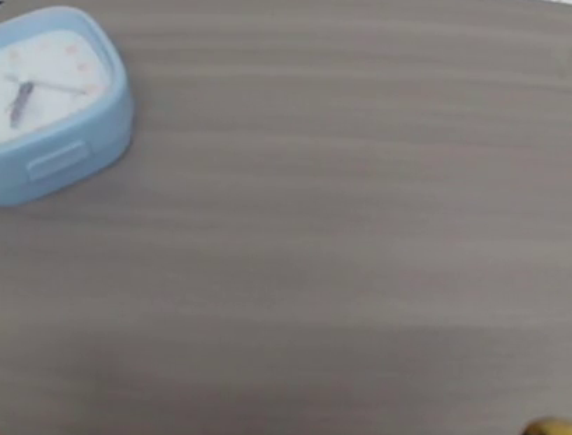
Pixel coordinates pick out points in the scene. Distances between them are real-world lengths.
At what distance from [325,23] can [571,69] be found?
6.56 inches

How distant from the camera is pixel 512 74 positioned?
331 millimetres

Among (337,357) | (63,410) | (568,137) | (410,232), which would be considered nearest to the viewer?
(63,410)

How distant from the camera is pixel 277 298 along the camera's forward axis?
0.225m

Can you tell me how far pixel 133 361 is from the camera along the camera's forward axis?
20.4 cm

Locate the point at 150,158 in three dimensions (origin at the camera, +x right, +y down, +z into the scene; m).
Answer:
(-0.064, -0.028, 0.273)

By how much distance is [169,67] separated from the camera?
32.2cm

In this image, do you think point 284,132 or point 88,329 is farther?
point 284,132

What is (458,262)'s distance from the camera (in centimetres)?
23.9

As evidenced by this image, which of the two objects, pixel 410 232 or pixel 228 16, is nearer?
pixel 410 232

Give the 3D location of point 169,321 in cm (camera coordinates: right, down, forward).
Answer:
(-4.3, 3.9, 21.6)

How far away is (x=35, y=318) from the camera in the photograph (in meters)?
0.213

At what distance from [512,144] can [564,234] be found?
0.061 meters

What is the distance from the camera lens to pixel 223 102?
302 millimetres

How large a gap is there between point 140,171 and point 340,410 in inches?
5.65

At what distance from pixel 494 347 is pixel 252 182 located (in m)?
0.128

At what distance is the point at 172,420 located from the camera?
0.190 metres

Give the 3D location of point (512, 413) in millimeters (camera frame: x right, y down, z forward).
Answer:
(84, 72, 194)

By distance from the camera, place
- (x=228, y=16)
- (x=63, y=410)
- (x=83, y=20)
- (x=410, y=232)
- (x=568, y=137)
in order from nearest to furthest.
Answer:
(x=63, y=410) → (x=410, y=232) → (x=83, y=20) → (x=568, y=137) → (x=228, y=16)

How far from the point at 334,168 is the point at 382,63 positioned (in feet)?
0.313

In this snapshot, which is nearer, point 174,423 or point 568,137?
point 174,423

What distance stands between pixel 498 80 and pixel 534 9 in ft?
0.390

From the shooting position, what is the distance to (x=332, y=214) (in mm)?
254
